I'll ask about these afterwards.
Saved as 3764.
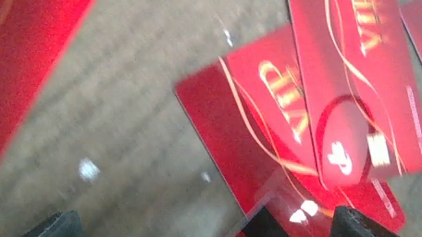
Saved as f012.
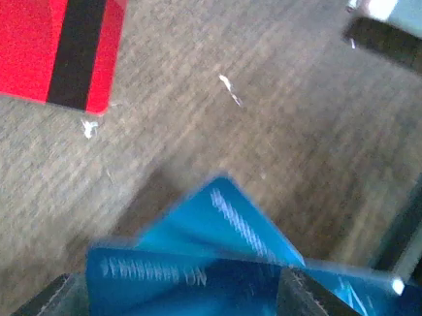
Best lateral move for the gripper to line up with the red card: left.
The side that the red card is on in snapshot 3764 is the right.
